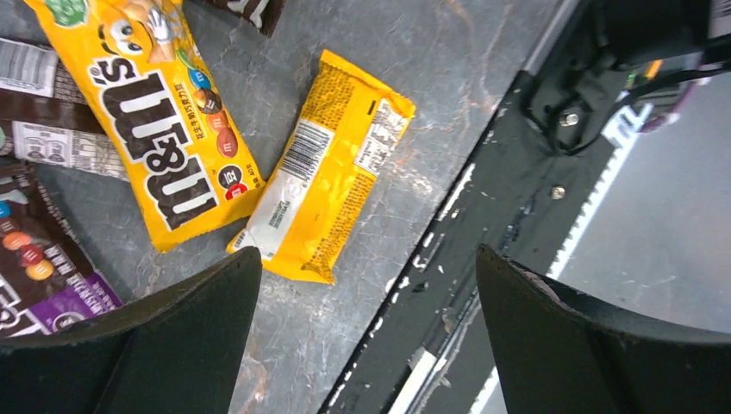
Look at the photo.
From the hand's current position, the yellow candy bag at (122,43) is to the left.
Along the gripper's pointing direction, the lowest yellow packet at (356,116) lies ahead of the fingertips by 3.5 inches.
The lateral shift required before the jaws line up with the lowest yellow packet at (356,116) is 0.2 inches to the left.
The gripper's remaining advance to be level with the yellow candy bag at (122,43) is 2.9 inches.
